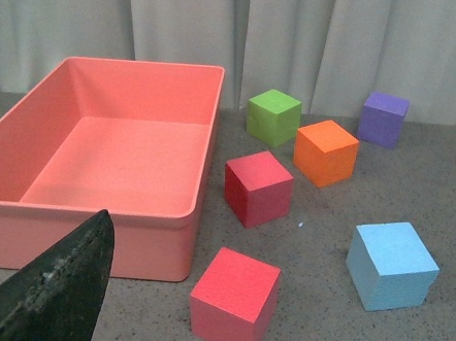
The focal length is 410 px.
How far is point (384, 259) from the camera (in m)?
0.387
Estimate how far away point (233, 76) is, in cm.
71.9
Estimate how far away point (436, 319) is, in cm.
40.3
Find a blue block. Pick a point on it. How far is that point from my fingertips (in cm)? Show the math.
Where the fingertips would meet: at (286, 226), depth ≈ 10.2 cm
Blue block: at (393, 269), depth ≈ 37.8 cm
Ahead = object depth - fingertip depth = 37.8 - 10.2 = 27.6 cm
Right of the fingertips ≈ 12.7 cm
Down from the fingertips ≈ 9.0 cm
Straight-line distance = sqrt(ahead^2 + right^2 + down^2) = sqrt(27.6^2 + 12.7^2 + 9.0^2) = 31.7 cm
